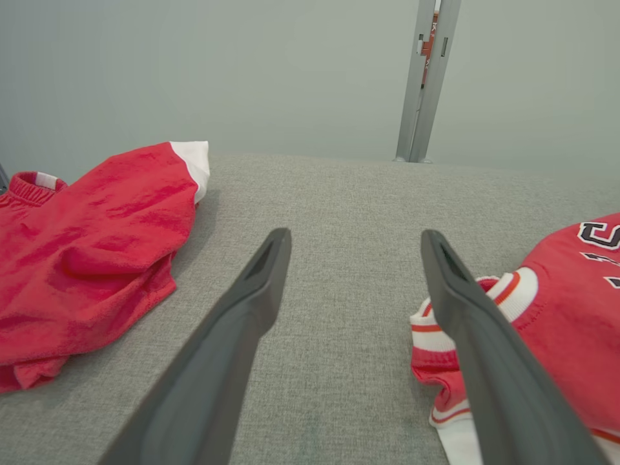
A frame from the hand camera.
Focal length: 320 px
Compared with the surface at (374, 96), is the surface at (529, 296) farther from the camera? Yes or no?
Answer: no
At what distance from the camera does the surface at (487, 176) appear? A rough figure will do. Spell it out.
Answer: thirty-eight centimetres
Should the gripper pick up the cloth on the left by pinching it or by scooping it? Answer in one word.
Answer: Pinching
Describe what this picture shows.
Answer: Two dark gripper fingers reach over a grey fabric-like surface with a crumpled red cloth item on the left and a red item with white trim and striped edging on the right.
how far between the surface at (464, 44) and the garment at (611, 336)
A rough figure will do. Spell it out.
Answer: sixty-three centimetres
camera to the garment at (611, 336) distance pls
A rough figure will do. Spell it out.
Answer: fourteen centimetres
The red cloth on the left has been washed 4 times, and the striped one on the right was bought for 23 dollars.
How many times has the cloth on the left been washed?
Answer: It has been washed 4 times.
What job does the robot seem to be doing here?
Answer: It seems to be handling clothes, perhaps to fold or sort them.
